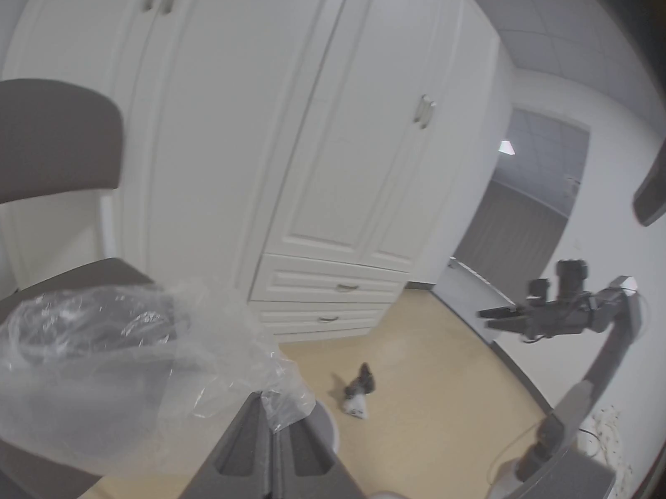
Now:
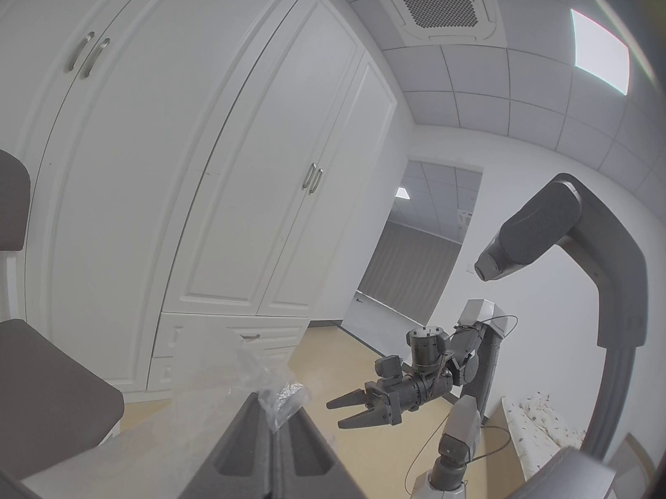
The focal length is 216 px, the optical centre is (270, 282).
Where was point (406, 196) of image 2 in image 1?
[511, 151]
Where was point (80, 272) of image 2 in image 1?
[180, 209]
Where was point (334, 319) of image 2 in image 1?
[427, 282]
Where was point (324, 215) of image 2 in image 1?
[436, 156]
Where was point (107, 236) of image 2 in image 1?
[208, 170]
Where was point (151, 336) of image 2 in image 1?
[250, 277]
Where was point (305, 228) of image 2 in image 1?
[416, 170]
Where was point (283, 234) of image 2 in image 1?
[394, 174]
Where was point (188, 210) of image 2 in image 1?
[294, 141]
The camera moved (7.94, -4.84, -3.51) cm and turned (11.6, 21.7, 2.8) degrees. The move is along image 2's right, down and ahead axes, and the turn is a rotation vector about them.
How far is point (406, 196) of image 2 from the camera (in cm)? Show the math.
Match in image 1: (511, 151)
Lens distortion: too large to triangulate
Depth ≈ 422.0 cm
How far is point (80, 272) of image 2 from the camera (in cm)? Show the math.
Match in image 1: (180, 209)
Lens distortion: too large to triangulate
Depth ≈ 44.3 cm
